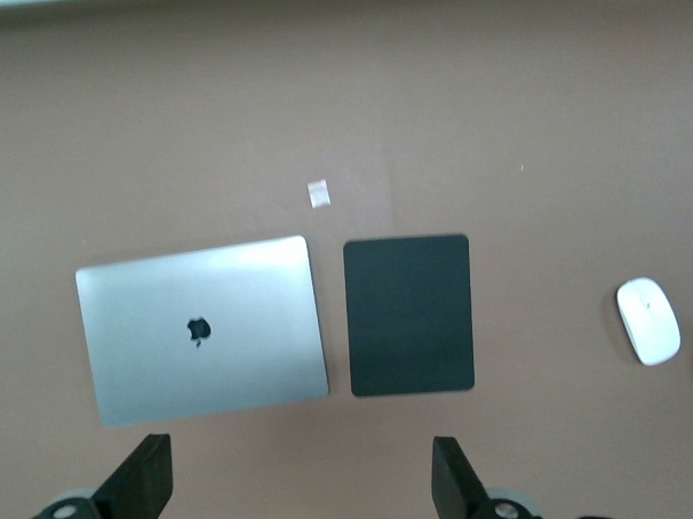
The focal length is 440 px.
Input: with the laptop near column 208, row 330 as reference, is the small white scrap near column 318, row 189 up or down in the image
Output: up
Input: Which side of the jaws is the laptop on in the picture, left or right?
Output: left
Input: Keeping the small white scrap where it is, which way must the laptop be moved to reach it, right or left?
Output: right
